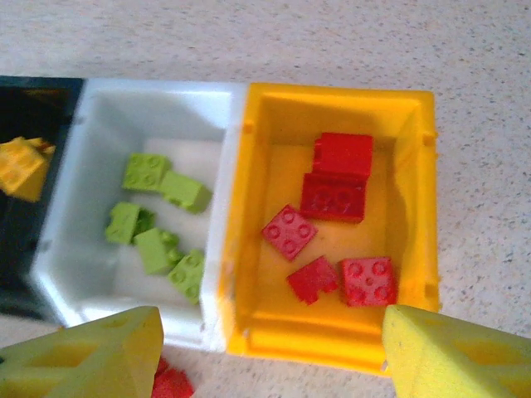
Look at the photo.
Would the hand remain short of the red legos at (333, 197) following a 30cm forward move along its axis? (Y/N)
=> N.
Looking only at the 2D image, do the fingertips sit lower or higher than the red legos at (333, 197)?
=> The fingertips are lower in the 2D image.
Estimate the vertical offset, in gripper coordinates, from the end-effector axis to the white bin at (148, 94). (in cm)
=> It's 3.9cm up.
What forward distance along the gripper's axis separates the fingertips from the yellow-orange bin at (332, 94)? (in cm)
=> 15.0cm ahead.
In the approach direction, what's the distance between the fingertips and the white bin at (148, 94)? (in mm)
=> 172mm.
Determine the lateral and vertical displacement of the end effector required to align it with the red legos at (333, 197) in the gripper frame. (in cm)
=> It's 4.9cm right and 3.4cm down.
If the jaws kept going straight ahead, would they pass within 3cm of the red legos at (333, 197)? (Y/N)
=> N.
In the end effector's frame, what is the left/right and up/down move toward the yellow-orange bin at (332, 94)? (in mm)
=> You'd move 40mm right and 42mm up.
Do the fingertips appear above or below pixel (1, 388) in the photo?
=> In the photo, the fingertips are above pixel (1, 388).
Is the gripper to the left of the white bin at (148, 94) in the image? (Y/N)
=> N.
